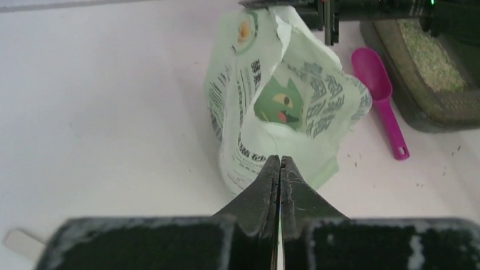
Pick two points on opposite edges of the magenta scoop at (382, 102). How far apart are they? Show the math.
Real size ≈ 22.5 cm
Opposite edges: (359, 48), (406, 157)
Size in the image = √((406 − 359)² + (157 − 48)²) = 119 px
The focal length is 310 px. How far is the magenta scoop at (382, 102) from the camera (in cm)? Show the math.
Depth = focal length × real size / size in the image = 310 × 22.5 / 119 = 58.6 cm
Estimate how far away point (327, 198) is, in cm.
48.5
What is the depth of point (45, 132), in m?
0.440
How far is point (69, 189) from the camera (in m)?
0.409
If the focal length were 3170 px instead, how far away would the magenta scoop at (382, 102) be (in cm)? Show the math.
Depth = focal length × real size / size in the image = 3170 × 22.5 / 119 = 599.4 cm
